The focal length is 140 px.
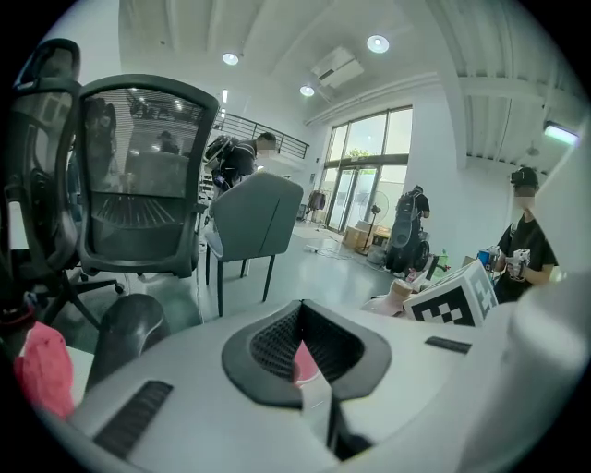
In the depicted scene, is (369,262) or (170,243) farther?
(369,262)

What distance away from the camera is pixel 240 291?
947 mm

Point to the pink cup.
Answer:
(303,364)

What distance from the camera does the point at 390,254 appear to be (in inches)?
89.04

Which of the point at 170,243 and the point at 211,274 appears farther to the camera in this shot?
the point at 211,274

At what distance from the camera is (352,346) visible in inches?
2.40

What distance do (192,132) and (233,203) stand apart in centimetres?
27.5

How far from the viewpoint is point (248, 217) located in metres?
0.545

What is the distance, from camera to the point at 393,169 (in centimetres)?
316.8

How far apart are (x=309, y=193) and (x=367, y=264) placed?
3680 millimetres

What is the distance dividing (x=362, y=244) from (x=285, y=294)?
101.38 inches

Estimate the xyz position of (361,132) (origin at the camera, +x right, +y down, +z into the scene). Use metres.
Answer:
(2.135, -3.385, 3.819)

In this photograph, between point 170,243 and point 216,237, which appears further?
point 216,237

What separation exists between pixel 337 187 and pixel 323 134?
7.623 feet

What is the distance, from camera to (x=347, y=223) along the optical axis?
4313mm

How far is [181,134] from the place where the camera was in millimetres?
273

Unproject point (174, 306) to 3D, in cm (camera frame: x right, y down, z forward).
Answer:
(-73.7, 43.6, 62.7)

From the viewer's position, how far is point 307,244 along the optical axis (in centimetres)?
258.8
